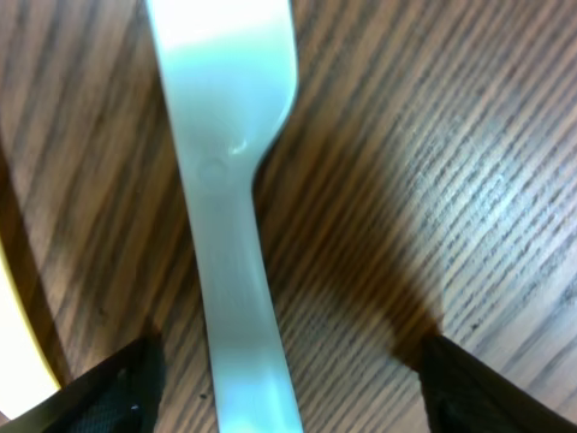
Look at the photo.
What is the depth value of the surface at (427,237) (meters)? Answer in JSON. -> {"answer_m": 0.084}
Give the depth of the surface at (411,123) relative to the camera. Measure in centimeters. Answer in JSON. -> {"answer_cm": 7.4}
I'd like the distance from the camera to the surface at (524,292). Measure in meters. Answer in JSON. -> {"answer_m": 0.090}
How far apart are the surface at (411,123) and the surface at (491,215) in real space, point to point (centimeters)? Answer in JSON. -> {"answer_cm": 2.7}
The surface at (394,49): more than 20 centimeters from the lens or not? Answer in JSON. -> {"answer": false}
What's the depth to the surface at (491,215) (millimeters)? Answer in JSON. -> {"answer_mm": 82}
